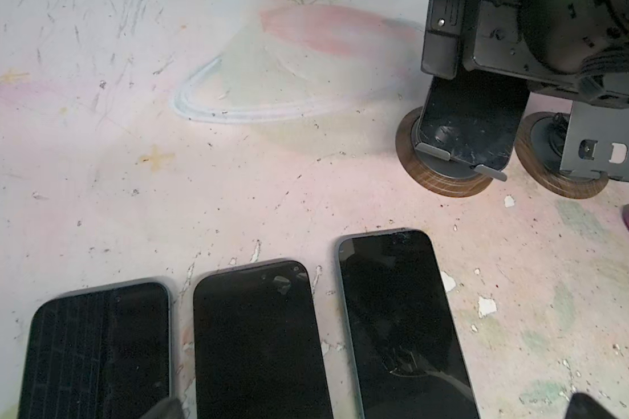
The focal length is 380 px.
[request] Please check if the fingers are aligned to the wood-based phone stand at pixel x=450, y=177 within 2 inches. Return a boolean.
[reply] false
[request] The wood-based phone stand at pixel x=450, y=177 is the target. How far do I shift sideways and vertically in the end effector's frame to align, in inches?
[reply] 2.7 inches right and 1.8 inches down
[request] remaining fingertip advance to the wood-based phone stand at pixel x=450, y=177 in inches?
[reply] 9.0 inches
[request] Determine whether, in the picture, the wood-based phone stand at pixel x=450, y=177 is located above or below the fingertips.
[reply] above
